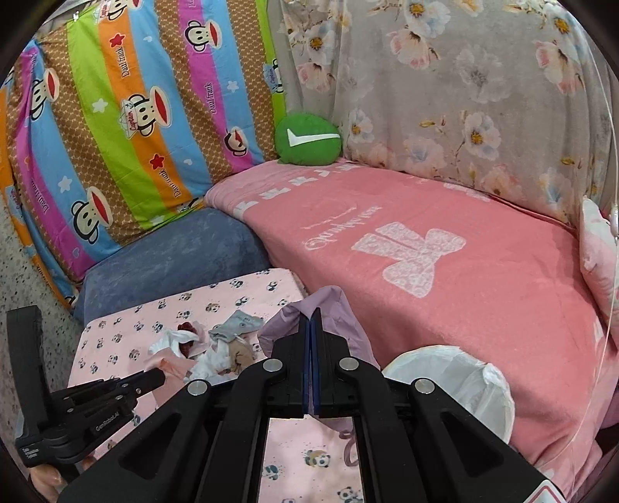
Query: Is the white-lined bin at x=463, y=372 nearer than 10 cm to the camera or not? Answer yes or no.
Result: No.
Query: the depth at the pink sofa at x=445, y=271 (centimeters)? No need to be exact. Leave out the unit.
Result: 46
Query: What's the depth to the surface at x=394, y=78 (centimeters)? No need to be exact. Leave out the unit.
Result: 70
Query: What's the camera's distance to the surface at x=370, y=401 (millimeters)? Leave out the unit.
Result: 62
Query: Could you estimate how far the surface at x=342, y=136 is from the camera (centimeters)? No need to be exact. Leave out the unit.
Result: 112
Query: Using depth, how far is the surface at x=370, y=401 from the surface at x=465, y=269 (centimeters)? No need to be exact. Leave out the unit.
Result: 51
